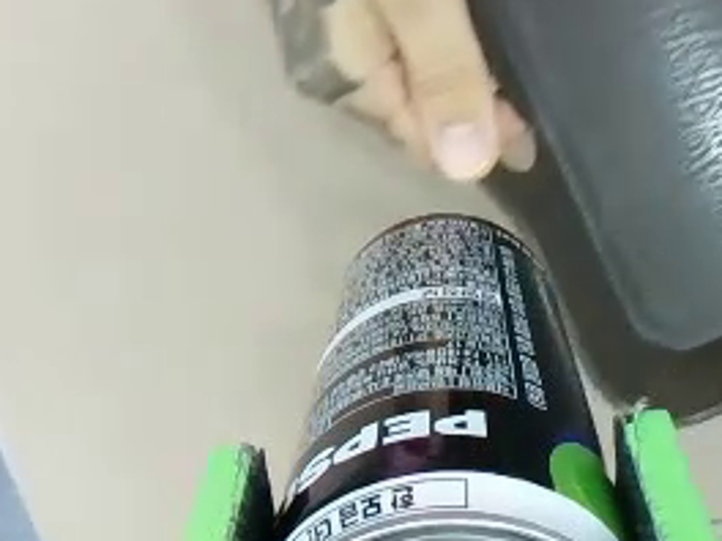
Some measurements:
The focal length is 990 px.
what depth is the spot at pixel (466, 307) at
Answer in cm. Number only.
17.3
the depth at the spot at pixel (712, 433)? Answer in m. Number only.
0.546
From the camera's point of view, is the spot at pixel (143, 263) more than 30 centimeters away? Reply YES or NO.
YES
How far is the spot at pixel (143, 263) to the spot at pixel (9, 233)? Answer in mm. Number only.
102
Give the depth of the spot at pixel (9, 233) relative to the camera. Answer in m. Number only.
0.634
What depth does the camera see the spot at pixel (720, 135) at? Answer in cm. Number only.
36.0
